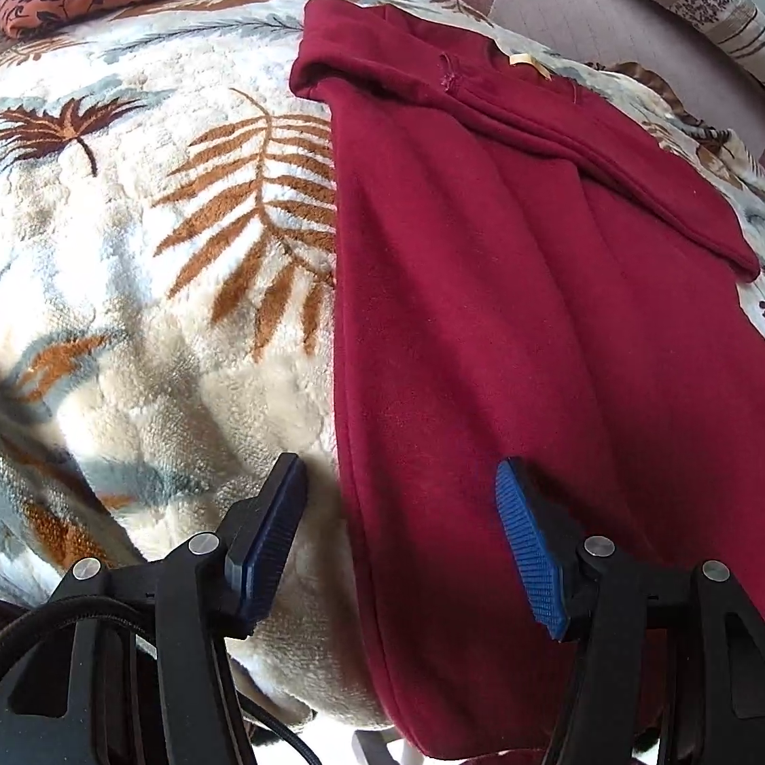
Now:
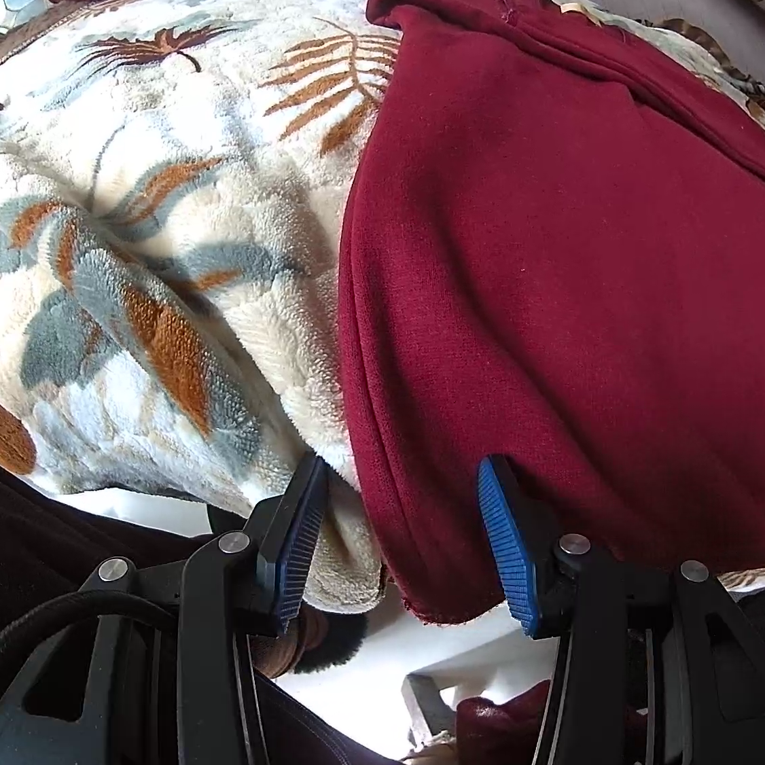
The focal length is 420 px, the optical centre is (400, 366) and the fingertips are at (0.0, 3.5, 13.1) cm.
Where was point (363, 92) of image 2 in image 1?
[263, 218]
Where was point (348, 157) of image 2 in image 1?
[242, 324]
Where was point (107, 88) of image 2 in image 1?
out of view
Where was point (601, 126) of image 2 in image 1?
[545, 223]
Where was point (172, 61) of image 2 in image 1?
[70, 154]
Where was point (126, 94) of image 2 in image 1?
[16, 210]
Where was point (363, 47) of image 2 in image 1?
[277, 139]
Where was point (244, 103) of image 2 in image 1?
[136, 232]
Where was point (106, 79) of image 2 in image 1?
[0, 180]
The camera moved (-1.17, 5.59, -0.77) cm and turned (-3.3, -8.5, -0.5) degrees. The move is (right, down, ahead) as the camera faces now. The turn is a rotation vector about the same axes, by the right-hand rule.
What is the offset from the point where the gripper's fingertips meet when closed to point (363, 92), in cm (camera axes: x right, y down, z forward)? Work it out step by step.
In image 1: (263, 218)
Lens distortion: too large to triangulate
Estimated depth ≈ 15.8 cm
Right of the camera ≈ -1.7 cm
Down from the camera ≈ -12.2 cm
Offset = (right, down, depth) − fingertips = (-1.7, -12.2, 15.8) − (0.0, 3.5, 13.1) = (-1.7, -15.7, 2.7) cm
Between the fingers? no
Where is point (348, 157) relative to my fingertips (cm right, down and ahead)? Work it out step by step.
In image 1: (242, 324)
Lens distortion: too large to triangulate
Estimated depth ≈ 13.9 cm
Right of the camera ≈ -1.9 cm
Down from the camera ≈ -7.6 cm
Offset = (right, down, depth) − fingertips = (-1.9, -7.6, 13.9) − (0.0, 3.5, 13.1) = (-1.9, -11.1, 0.8) cm
Between the fingers? no
